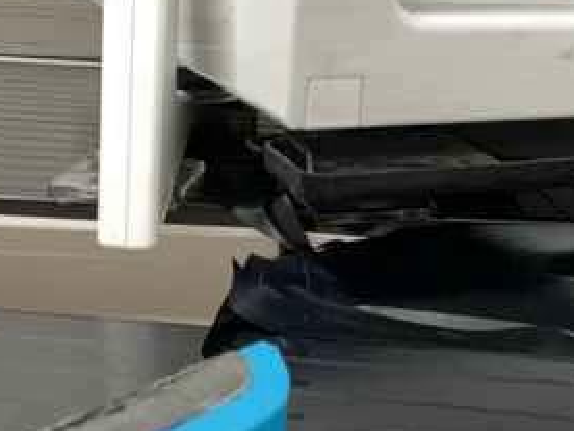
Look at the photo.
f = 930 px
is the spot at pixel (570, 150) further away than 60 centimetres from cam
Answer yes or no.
no
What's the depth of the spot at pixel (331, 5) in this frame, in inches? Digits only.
10.6
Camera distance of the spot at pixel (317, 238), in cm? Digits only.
31.7
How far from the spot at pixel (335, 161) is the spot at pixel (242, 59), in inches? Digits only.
1.7
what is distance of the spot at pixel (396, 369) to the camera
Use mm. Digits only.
251
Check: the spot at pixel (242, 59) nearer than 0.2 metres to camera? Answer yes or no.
no
